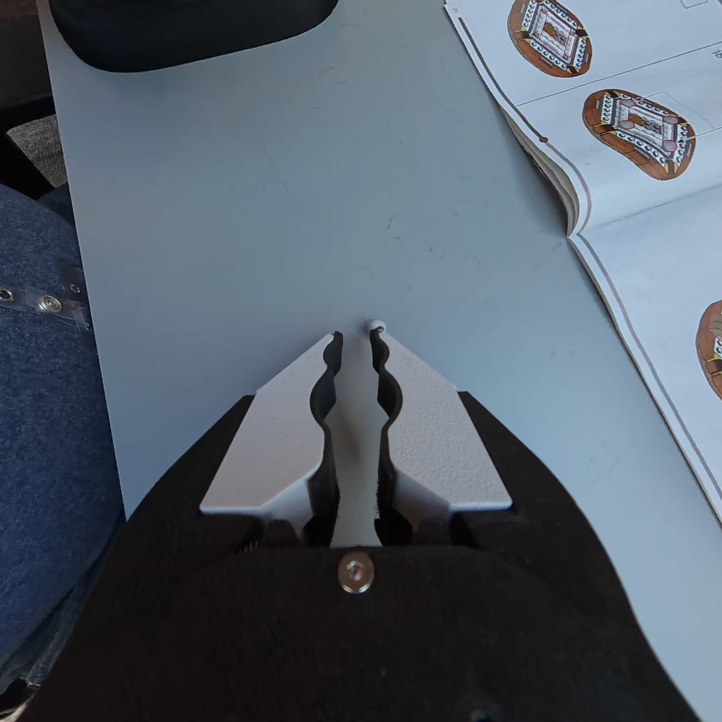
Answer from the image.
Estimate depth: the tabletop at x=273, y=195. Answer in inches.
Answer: I'd say 7.1 inches.
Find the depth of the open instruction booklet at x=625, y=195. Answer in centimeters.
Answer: It's 16.6 centimeters away.
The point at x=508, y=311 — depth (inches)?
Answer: About 6.6 inches.
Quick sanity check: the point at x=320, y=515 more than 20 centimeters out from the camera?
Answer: nope
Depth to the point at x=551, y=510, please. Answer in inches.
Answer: Depth: 2.5 inches.
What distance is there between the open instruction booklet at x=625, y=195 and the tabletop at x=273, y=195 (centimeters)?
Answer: ~19.8 centimeters
